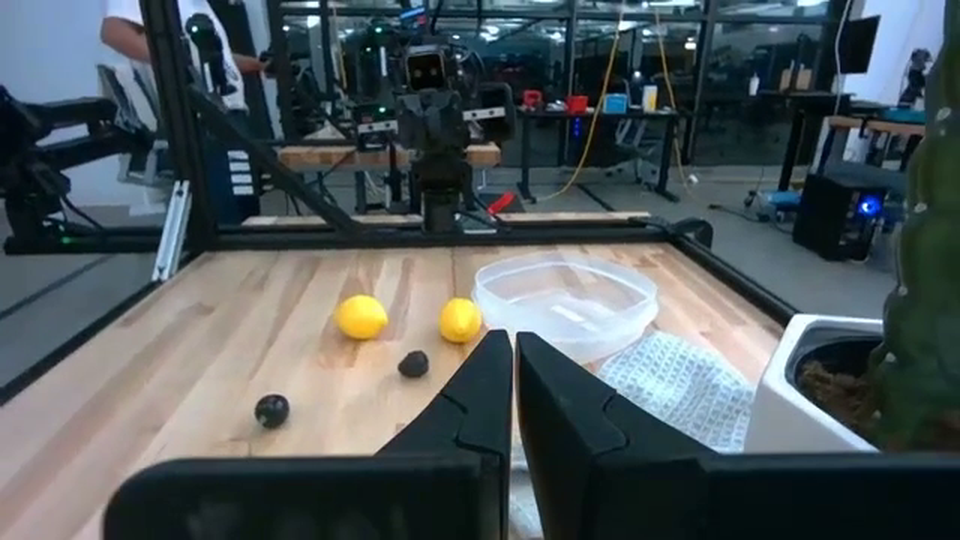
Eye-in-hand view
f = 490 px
Holding the lemon at (362, 314) still, which way must the gripper be shifted, left or right as the camera sees it, to end up at the lemon at (362, 314)? Format: JSON
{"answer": "left"}
Sliding the camera sideways to centre the stalked dark red cherry at (272, 411), which way should it move, right or left? Format: JSON
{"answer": "left"}
Taking rightward in the camera view as positive, is the sideways position of the stalked dark red cherry at (272, 411) minus that of the gripper negative or positive? Format: JSON
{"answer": "negative"}
